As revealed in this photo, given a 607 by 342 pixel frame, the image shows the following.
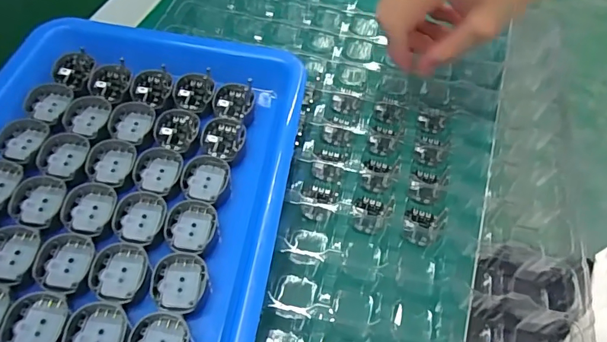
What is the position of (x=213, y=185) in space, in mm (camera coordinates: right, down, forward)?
(-49, 8, 247)

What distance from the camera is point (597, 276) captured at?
0.381 metres

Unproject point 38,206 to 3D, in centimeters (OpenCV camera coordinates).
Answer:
(-13.6, 1.8, 23.0)

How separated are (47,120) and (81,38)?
62mm

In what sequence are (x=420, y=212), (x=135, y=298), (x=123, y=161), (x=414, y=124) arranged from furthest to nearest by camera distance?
1. (x=414, y=124)
2. (x=420, y=212)
3. (x=123, y=161)
4. (x=135, y=298)

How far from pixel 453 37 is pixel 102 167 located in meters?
0.221

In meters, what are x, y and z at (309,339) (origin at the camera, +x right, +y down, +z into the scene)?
(0.003, 0.089, 0.236)

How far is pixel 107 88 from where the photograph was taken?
0.279 meters

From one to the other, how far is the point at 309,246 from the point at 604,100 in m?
1.391

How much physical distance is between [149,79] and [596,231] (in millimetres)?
1215

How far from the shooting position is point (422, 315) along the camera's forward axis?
245 mm

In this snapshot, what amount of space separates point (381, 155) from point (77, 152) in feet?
0.618

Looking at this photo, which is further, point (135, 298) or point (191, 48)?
point (191, 48)

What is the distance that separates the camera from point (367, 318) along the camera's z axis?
0.800 feet

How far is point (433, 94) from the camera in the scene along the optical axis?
1.120ft

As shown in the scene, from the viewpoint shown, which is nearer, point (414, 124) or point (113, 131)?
point (113, 131)

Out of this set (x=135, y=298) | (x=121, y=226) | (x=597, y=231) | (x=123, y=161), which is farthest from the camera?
(x=597, y=231)

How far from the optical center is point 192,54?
0.953ft

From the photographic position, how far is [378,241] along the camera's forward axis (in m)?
0.269

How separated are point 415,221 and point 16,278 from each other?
0.708 ft

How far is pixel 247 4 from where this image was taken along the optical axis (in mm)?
383

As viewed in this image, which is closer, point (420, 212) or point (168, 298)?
point (168, 298)

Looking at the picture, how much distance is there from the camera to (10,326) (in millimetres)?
195
